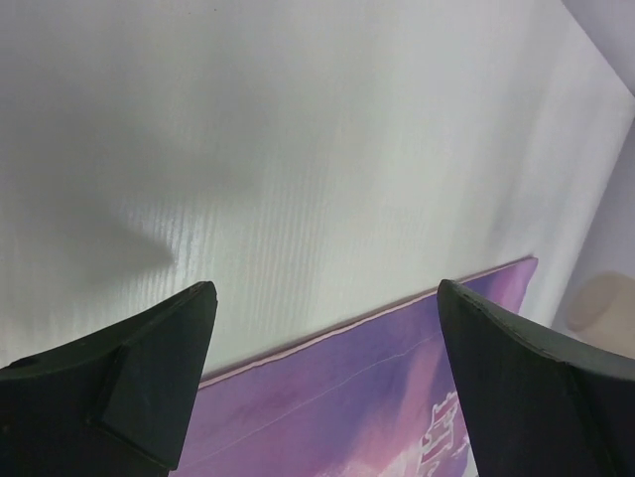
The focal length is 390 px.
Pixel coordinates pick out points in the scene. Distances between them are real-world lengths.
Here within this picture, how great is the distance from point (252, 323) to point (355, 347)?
9.6 centimetres

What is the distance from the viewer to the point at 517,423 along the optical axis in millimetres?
87

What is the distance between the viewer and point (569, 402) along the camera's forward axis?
6.8cm

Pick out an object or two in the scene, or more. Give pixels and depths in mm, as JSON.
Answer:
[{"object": "placemat", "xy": [397, 397], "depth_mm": 335}]

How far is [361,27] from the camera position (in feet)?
0.590

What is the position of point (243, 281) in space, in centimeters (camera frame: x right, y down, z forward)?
(-3.7, 2.0, 18.2)

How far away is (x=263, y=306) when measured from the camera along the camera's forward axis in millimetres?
196

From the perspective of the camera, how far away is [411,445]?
39.2cm

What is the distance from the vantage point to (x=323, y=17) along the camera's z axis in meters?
0.165

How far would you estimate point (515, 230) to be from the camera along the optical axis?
0.411 meters

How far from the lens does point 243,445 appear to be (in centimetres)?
21.8

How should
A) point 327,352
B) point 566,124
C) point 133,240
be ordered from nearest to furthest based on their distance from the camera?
point 133,240 → point 327,352 → point 566,124

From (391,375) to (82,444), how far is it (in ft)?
0.892

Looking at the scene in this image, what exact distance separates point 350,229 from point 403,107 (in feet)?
0.246

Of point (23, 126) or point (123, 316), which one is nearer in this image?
point (23, 126)

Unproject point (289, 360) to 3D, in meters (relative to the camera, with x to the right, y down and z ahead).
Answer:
(-0.019, 0.069, 0.222)

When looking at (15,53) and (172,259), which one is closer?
(15,53)

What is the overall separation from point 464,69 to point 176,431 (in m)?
0.254
